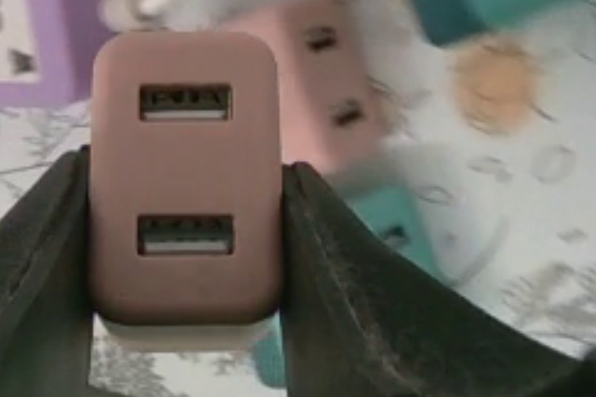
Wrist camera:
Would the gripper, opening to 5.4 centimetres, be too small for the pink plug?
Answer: no
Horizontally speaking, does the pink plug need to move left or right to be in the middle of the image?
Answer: right
